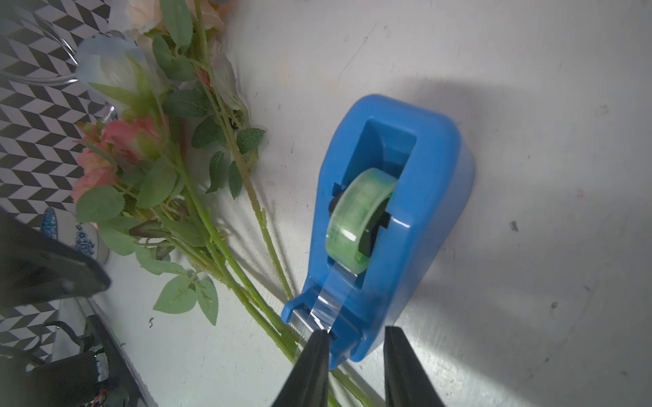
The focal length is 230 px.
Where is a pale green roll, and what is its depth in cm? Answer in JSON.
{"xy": [372, 187], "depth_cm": 8.7}
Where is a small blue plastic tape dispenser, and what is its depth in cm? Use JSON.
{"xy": [351, 287], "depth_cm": 9.7}
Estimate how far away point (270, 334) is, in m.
0.162
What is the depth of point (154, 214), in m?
0.197
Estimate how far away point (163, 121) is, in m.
0.202
